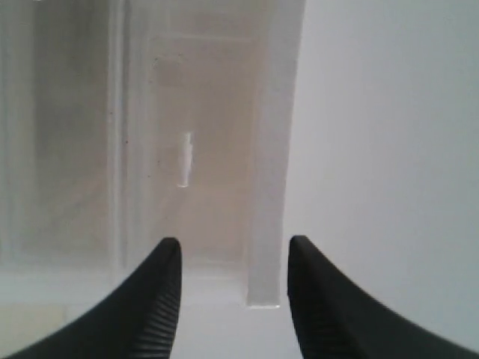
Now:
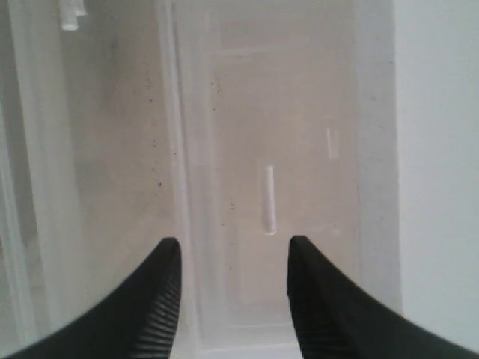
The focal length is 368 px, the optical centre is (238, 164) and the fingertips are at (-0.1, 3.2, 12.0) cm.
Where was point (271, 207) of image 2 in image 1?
[186, 165]
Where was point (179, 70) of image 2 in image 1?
[127, 44]
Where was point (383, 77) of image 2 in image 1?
[286, 73]
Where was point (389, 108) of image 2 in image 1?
[288, 99]
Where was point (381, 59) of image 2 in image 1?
[287, 57]
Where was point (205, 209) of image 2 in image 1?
[135, 162]
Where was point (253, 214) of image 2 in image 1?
[173, 170]
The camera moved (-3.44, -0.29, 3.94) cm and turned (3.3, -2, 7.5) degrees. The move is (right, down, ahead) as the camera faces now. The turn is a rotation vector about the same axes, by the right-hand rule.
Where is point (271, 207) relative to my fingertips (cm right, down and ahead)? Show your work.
Same point in image 1: (186, 165)
Lens distortion: small
With the camera's turn undone = (186, 165) rotated by (-3.3, 2, -7.5) degrees = (201, 192)
Disparity in x = 201 − 271 = -70 px
Pixels from centre = 201 − 238 = -37 px
Depth = (focal length × move right − pixels from centre × move ahead) ÷ disparity = (368 × (-3.44) − (-37) × 3.94) ÷ (-70) = (-1265.92 − (-145.78)) ÷ (-70) = -1120.14 ÷ (-70) = 16.0 cm
Right of the camera = (x − centre x) × depth ÷ focal length = (271 − 238) × 16.0 ÷ 368 = 1.4 cm
Down from the camera = (y − centre y) × depth ÷ focal length = (207 − 164) × 16.0 ÷ 368 = 1.9 cm
Offset = (right, down, depth) − fingertips = (1.4, 1.9, 16.0) − (-0.1, 3.2, 12.0) = (1.5, -1.3, 4.0) cm
Would the fingertips close on that exact spot? no
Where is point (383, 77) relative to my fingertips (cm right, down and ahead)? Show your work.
Same point in image 1: (286, 73)
Lens distortion: small
With the camera's turn undone = (286, 73) rotated by (-3.3, 2, -7.5) degrees = (288, 89)
Disparity in x = 288 − 383 = -95 px
Pixels from centre = 288 − 238 = 50 px
Depth = (focal length × move right − pixels from centre × move ahead) ÷ disparity = (368 × (-3.44) − 50 × 3.94) ÷ (-95) = (-1265.92 − 197) ÷ (-95) = -1462.92 ÷ (-95) = 15.4 cm
Right of the camera = (x − centre x) × depth ÷ focal length = (383 − 238) × 15.4 ÷ 368 = 6.1 cm
Down from the camera = (y − centre y) × depth ÷ focal length = (77 − 164) × 15.4 ÷ 368 = -3.6 cm
Offset = (right, down, depth) − fingertips = (6.1, -3.6, 15.4) − (-0.1, 3.2, 12.0) = (6.2, -6.8, 3.4) cm
Would the fingertips close on that exact spot? no
